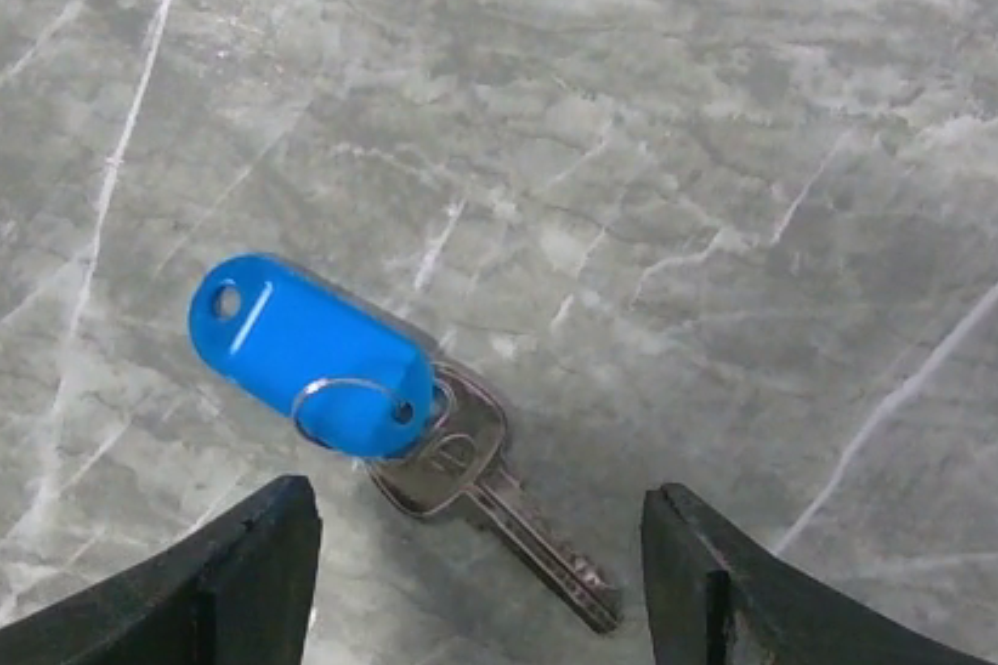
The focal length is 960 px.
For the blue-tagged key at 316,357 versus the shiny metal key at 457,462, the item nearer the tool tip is the shiny metal key.
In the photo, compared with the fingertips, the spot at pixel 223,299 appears higher.
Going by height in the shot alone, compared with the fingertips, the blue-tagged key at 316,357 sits higher.
